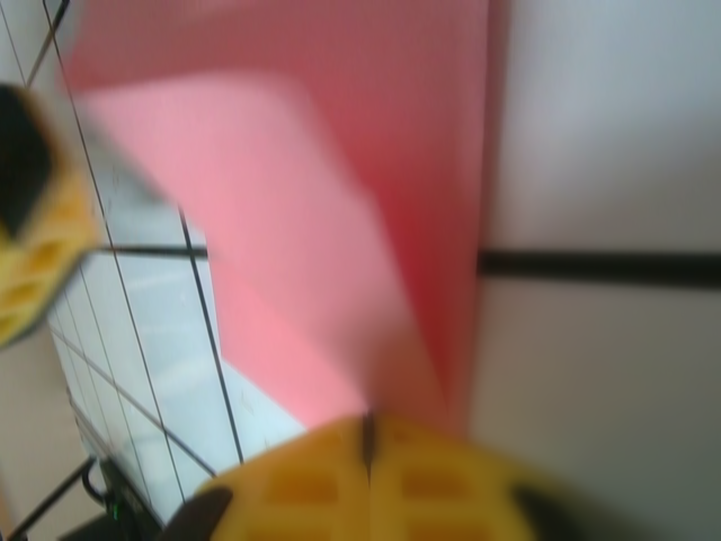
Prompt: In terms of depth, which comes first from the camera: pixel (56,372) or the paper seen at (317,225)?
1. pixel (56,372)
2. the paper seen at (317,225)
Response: 2

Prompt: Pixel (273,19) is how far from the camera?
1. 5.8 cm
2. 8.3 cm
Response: 2

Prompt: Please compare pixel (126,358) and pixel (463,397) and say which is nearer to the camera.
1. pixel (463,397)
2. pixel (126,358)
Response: 1

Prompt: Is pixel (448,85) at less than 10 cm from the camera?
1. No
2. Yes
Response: 2

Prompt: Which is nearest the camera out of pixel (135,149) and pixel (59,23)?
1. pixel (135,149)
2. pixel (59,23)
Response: 1

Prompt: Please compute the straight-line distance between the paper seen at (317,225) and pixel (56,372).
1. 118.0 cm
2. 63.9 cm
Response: 2

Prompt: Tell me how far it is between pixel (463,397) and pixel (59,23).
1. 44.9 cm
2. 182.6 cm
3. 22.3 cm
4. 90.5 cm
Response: 3

